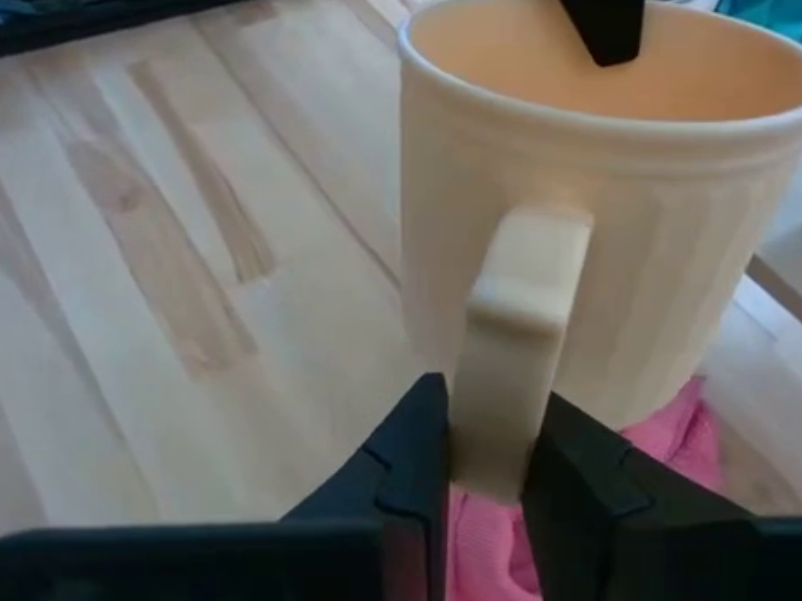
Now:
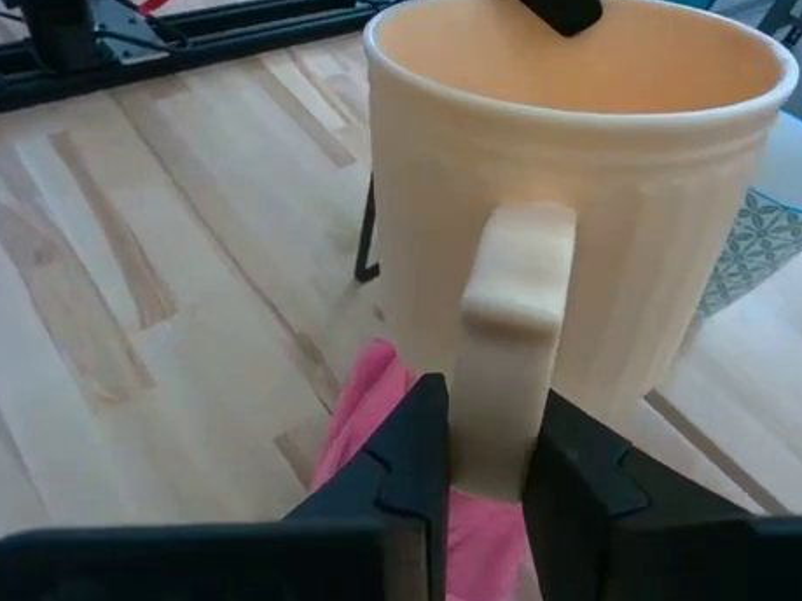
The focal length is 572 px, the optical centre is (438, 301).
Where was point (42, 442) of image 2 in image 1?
[138, 410]
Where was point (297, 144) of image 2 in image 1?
[396, 77]
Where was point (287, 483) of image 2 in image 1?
hidden
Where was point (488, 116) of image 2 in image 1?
moved
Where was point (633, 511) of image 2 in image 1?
on the gripper
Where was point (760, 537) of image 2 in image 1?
on the gripper
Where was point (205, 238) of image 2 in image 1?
[301, 182]
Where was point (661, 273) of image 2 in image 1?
moved
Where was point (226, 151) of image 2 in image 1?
[319, 84]
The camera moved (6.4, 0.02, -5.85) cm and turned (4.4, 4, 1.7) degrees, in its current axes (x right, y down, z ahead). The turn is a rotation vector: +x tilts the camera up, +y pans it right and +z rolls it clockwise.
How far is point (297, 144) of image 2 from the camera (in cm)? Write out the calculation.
Same point in image 1: (396, 77)
Lens distortion: small
With the camera's turn undone = (396, 77) rotated by (-4.4, -4, -1.7) degrees = (351, 127)
Shift in x = 351 - 297 = 54 px
Pixels from centre = 351 - 438 = -87 px
Depth = (focal length × move right - pixels from centre × move ahead) / shift = (572 × 6.4 - (-87) × (-5.85)) / 54 = (3660.8 - 508.95) / 54 = 3151.85 / 54 = 58.4 cm
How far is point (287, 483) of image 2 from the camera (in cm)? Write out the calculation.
Same point in image 1: hidden, so can't triangulate
Estimated depth ≈ 38.2 cm
